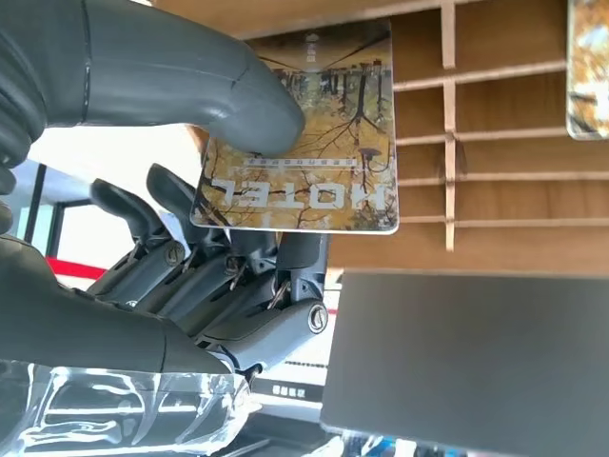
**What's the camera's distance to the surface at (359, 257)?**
22.6 cm

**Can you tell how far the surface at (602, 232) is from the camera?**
18.7 cm

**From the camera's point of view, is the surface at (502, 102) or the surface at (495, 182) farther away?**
the surface at (495, 182)

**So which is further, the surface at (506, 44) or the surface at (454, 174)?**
the surface at (454, 174)

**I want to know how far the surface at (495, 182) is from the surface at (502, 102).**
4.2 cm

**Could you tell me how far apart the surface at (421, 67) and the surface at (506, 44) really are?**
2.6 cm

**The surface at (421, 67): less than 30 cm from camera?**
yes

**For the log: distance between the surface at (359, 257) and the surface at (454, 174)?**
7.7 cm

